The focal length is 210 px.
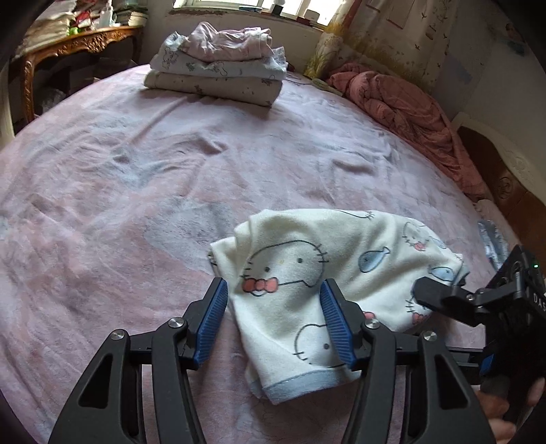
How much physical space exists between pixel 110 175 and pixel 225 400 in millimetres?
204

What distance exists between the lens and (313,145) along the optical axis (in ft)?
1.090

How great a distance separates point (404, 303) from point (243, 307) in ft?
0.337

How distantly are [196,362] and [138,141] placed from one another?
0.787ft

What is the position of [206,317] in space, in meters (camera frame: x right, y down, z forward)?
(-0.028, 0.038, 0.083)

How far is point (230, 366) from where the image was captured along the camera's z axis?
99 mm

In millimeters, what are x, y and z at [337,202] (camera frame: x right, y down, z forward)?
(81, -32, 249)

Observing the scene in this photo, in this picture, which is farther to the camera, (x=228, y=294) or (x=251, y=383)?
(x=228, y=294)

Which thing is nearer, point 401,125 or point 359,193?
point 359,193

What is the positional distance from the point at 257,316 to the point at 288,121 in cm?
37.6

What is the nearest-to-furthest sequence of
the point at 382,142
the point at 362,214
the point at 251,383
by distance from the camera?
the point at 251,383, the point at 362,214, the point at 382,142

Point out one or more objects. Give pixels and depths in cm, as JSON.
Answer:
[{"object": "folded cat-print pants", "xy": [304, 262], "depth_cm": 12.3}, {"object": "pink bedspread", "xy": [137, 191], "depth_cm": 15.1}]

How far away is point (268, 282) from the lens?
11.8cm

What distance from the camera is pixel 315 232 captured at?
5.27 inches

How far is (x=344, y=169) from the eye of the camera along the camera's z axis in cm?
31.1

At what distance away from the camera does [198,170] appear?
19.4cm

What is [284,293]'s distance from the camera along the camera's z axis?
0.114m

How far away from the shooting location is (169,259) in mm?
127
